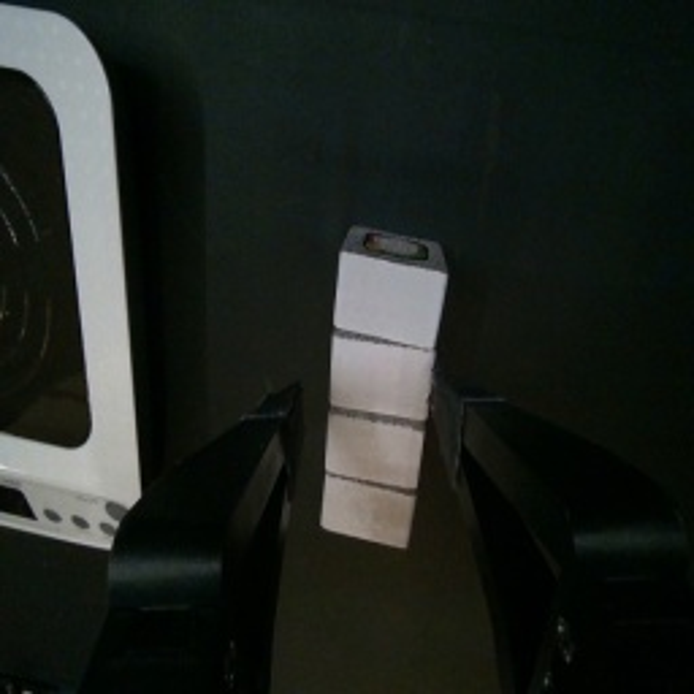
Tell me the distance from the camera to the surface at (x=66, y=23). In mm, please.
136

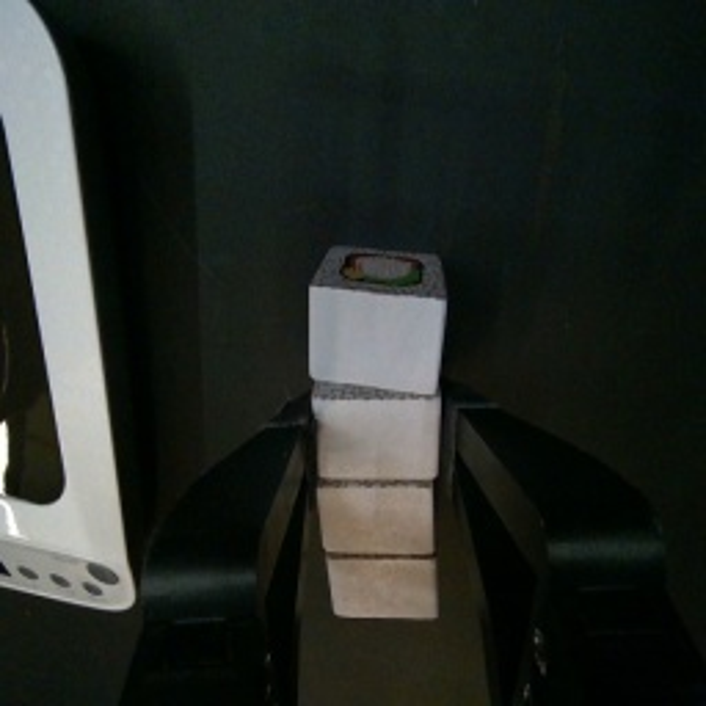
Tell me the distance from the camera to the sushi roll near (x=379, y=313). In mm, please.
113

